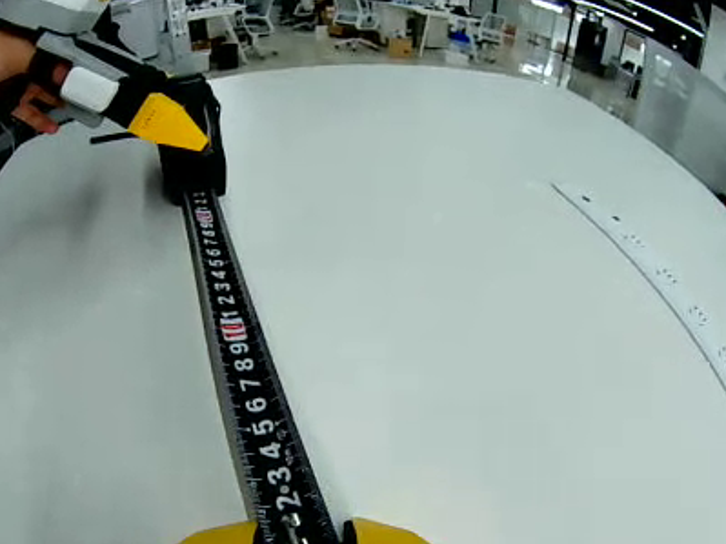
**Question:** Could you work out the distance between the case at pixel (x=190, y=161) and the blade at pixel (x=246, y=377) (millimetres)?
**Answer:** 165

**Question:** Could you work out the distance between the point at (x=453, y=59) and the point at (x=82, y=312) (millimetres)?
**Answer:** 4737

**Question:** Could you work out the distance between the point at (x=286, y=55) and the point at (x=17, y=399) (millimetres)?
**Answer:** 4278

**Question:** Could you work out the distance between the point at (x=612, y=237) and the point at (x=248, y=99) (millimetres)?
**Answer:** 426

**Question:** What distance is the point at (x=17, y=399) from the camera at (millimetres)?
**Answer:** 127

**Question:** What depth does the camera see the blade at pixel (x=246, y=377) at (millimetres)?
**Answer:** 142

